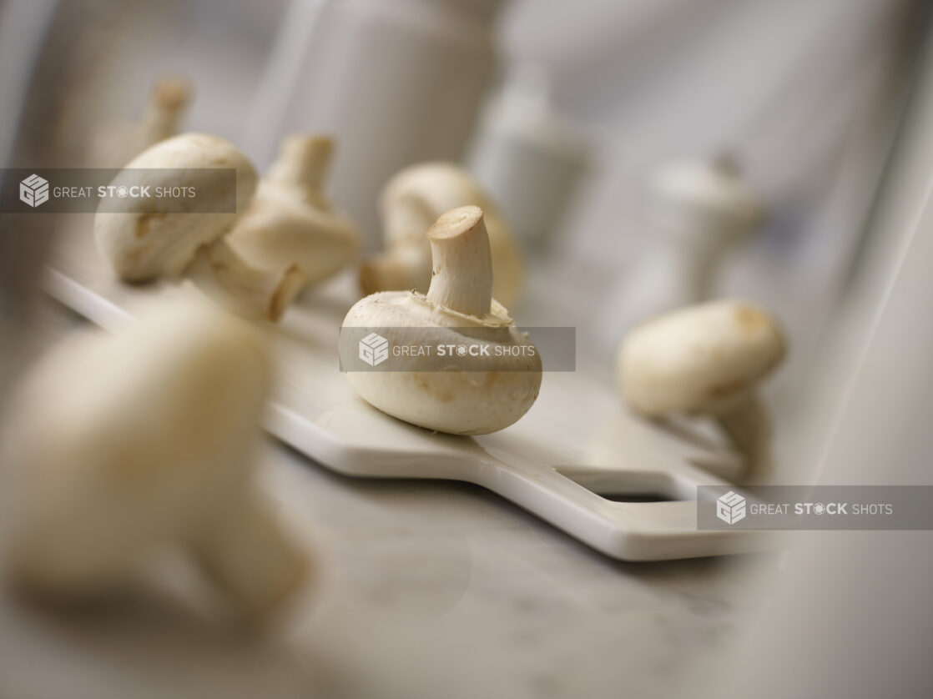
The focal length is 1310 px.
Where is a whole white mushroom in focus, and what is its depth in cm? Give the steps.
Location: (451, 327)
Edges: (444, 213), (456, 434)
Apparent size = sqrt((456 - 444)^2 + (434 - 213)^2) = 221 px
Physical size: about 5.4 cm
Distance from the camera = focal length * physical size / apparent size = 1310 * 5.4 / 221 = 32.0 cm
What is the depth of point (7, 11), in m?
0.35
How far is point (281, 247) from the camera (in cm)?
40.1
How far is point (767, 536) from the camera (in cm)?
32.4
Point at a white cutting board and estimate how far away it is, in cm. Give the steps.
Location: (499, 460)
Edges: (52, 281), (757, 533)
Apparent size = sqrt((757 - 52)^2 + (533 - 281)^2) = 749 px
Physical size: about 19.2 cm
Distance from the camera = focal length * physical size / apparent size = 1310 * 19.2 / 749 = 33.6 cm
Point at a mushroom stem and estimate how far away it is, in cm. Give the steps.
Location: (250, 557)
Edges: (218, 520), (286, 596)
Apparent size = sqrt((286 - 218)^2 + (596 - 520)^2) = 102 px
Physical size: about 1.8 cm
Distance from the camera = focal length * physical size / apparent size = 1310 * 1.8 / 102 = 23.1 cm
